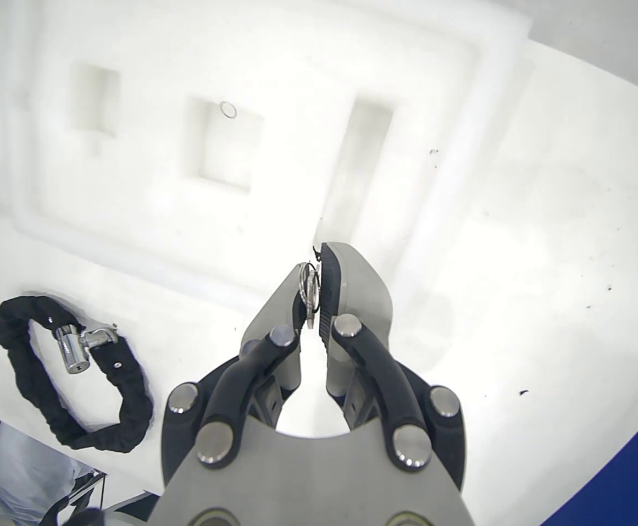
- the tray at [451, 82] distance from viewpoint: 12.7 centimetres
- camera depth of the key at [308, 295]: 10.6 centimetres
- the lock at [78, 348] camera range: 23.7 centimetres
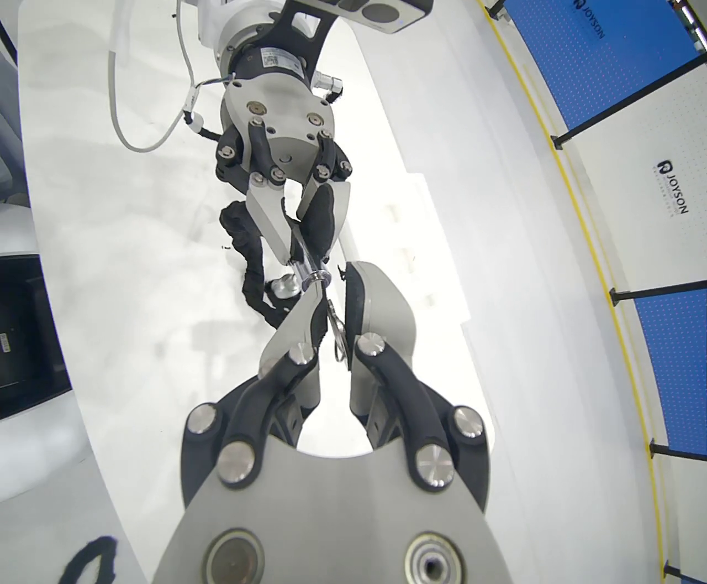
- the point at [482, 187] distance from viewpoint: 159.2 centimetres
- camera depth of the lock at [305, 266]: 15.8 centimetres
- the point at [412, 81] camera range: 147.0 centimetres
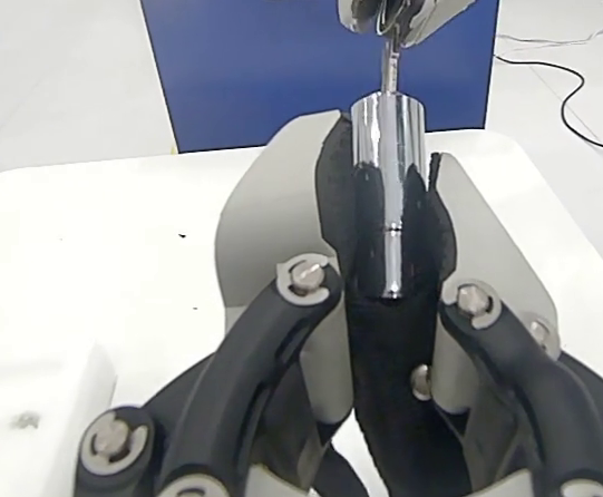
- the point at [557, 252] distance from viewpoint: 44.1 centimetres
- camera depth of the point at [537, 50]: 219.9 centimetres
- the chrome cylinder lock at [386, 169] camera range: 11.9 centimetres
